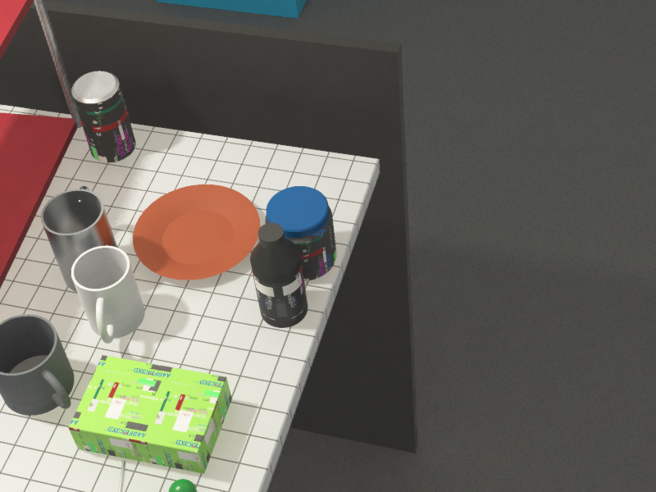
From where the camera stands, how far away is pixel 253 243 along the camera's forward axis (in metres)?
1.543

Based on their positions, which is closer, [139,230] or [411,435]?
[139,230]

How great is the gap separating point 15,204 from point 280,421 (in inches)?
20.61

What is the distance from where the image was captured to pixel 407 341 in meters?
2.115

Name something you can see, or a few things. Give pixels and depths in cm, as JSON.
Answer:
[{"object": "mug", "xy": [25, 353], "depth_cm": 145.7}, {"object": "can", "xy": [103, 116], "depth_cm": 161.9}]

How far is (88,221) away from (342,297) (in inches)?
25.22

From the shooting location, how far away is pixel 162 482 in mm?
1338

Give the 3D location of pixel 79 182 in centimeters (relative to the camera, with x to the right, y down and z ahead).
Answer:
(-35.1, -9.0, 166.9)

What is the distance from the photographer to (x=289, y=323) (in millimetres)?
1465

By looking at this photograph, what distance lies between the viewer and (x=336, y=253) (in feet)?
5.063

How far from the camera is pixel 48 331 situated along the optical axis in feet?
4.651

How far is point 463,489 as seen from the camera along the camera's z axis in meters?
2.337

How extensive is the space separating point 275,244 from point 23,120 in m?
0.567

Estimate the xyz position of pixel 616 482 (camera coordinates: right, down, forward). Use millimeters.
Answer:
(567, 466, 2321)

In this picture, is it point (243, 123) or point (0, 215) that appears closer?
point (0, 215)

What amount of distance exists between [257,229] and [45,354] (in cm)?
31.6

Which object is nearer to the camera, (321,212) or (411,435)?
(321,212)

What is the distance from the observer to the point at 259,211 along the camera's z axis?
1604mm
